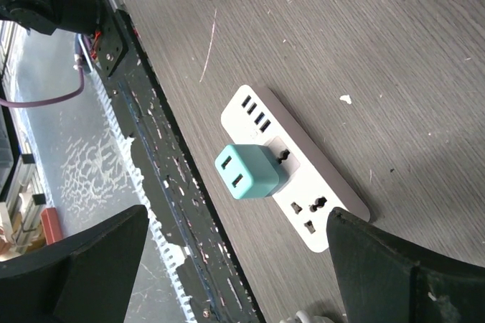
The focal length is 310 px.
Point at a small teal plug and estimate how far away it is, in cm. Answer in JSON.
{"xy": [252, 172], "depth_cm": 23.0}
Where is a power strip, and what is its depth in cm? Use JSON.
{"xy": [258, 122], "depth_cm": 27.5}
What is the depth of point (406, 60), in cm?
22.0
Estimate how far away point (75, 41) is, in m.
0.558
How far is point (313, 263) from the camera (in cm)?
28.7
